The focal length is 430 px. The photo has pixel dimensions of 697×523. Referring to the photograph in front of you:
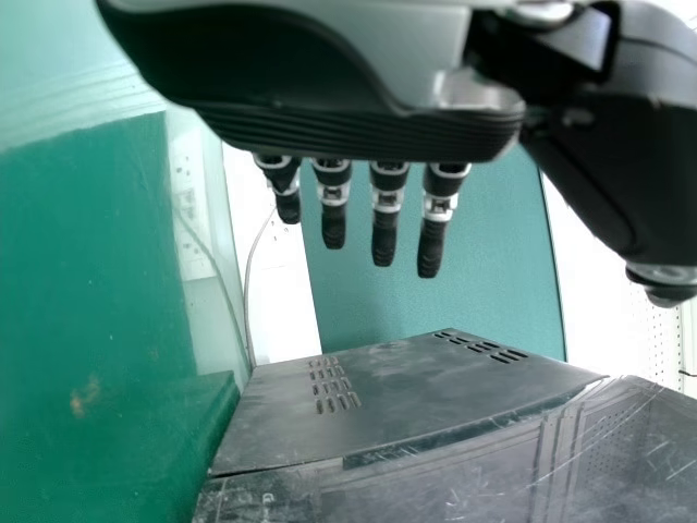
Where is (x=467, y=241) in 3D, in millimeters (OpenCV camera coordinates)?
(170, -13, 652)

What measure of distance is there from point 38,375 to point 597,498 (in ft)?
0.687

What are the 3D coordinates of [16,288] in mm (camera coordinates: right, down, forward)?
(-103, 12, 103)

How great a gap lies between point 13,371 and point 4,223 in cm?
4.4

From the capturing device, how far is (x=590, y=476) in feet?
0.508

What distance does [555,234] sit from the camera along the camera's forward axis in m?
0.690

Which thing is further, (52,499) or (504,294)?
(504,294)

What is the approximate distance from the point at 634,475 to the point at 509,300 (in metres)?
0.537

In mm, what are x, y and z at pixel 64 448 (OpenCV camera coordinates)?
(-95, 65, 109)

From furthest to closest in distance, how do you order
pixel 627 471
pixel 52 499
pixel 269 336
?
pixel 269 336 → pixel 627 471 → pixel 52 499

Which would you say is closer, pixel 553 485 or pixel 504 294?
pixel 553 485

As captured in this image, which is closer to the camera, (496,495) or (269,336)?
(496,495)

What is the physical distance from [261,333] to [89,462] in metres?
0.441

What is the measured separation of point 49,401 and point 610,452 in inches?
9.06

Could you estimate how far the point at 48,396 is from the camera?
0.353 feet

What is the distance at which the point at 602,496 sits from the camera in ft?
0.458

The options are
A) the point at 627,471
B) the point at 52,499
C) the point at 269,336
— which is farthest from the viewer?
the point at 269,336

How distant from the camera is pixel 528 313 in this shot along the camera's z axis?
0.673 metres

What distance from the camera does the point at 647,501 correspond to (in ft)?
0.419

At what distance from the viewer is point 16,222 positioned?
0.107m

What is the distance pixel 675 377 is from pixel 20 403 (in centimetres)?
102.0

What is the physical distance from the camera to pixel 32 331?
0.107 meters

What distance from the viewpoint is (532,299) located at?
0.677 metres
